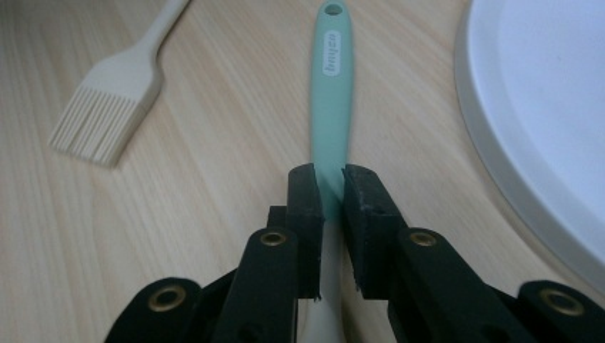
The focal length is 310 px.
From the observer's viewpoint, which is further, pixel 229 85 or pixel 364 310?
pixel 229 85

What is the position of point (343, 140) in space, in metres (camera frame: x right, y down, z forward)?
(0.013, -0.010, 0.100)

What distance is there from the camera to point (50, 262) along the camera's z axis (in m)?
0.11

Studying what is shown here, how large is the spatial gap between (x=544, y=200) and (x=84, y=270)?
158 mm

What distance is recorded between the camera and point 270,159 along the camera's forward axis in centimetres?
12.2

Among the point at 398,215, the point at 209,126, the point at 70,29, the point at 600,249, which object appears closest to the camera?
the point at 398,215

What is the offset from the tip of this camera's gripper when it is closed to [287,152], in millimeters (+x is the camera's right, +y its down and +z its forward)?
(-15, -14, 11)

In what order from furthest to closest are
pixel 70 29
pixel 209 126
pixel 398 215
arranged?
pixel 70 29 → pixel 209 126 → pixel 398 215

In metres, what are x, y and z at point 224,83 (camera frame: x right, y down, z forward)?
(-0.034, -0.039, 0.137)

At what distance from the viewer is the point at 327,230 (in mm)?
90

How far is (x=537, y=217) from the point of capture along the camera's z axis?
4.00 inches

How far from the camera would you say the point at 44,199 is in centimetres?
12.2

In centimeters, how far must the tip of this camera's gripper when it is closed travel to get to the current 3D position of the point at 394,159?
3.0

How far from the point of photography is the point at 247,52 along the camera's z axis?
14.3 centimetres

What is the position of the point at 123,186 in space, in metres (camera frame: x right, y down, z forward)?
(-0.070, 0.006, 0.122)

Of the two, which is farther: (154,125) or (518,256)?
(154,125)

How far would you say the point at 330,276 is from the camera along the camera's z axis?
0.283ft

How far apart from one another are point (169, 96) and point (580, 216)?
0.16 metres

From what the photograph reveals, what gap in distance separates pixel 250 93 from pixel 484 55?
96 mm

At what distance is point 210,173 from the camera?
4.78 inches

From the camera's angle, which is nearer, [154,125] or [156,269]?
[156,269]

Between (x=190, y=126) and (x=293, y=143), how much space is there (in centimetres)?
4.4

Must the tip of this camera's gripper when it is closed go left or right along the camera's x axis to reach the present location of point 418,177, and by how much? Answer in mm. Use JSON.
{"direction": "right", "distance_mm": 35}

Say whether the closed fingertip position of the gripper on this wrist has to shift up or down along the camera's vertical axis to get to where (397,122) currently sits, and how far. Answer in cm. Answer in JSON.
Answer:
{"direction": "up", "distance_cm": 2.6}

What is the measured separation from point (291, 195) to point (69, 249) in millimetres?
93

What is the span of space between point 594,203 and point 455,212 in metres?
0.04

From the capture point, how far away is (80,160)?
12.7cm
